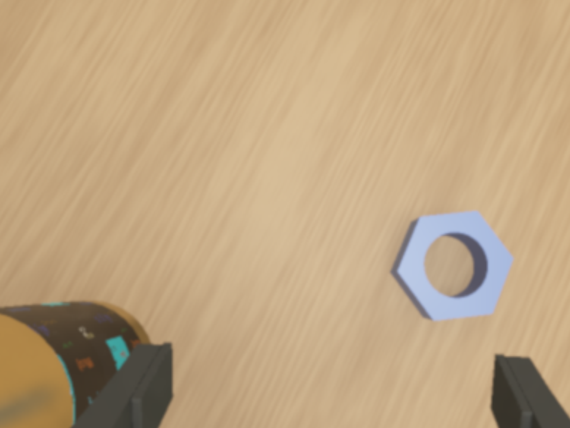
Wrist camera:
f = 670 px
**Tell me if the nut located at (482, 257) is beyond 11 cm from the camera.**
yes

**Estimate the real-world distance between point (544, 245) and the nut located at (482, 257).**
about 3 cm

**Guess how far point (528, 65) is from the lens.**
about 28 cm

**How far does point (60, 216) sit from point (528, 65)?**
about 20 cm

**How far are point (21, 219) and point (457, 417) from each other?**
about 19 cm

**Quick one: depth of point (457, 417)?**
about 26 cm

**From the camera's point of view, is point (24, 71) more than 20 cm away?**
yes

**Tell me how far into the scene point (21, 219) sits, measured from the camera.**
about 27 cm

